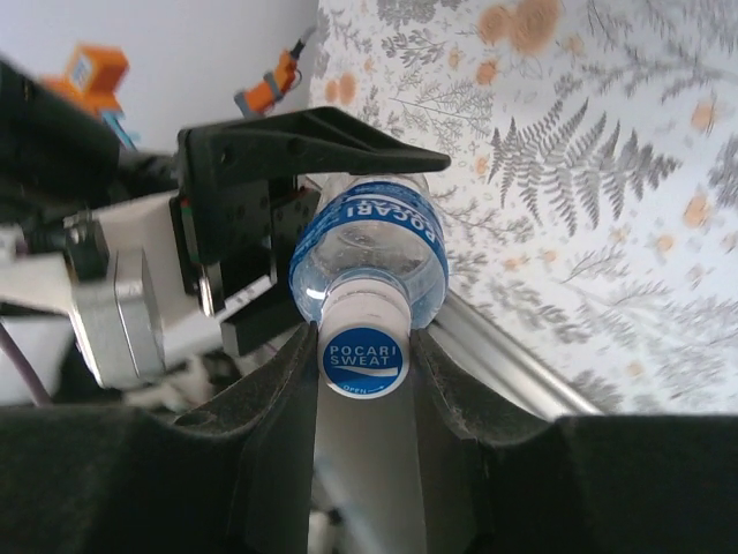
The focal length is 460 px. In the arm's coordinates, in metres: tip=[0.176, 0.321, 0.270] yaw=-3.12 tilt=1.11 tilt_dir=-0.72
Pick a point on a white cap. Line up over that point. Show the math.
White cap: pixel (364, 322)
Spot straight below the gripper: (699, 259)
Error right in the image ~ 0.013 m, ignoring height (the point only appears left of the landing spot because of the viewpoint)
Error up in the image ~ 0.010 m, ignoring height (the point only appears below the landing spot because of the viewpoint)
Image right, in the arm's axes = (cos(yaw), sin(yaw)) = (cos(-3.12), sin(-3.12)) = (-1.000, -0.022)
Image up, in the arm's axes = (-sin(yaw), cos(yaw)) = (0.022, -1.000)
Move = error right * image right + error up * image up = 0.013 * (-1.000, -0.022) + 0.010 * (0.022, -1.000) = (-0.013, -0.010) m
Goal = tip + move = (0.176, 0.321) + (-0.013, -0.010) = (0.163, 0.311) m
Distance to move = sqrt((-0.013)**2 + (-0.010)**2) = 0.016 m
Lined up to begin with (within 0.02 m)? 0.016 < 0.02, so yes
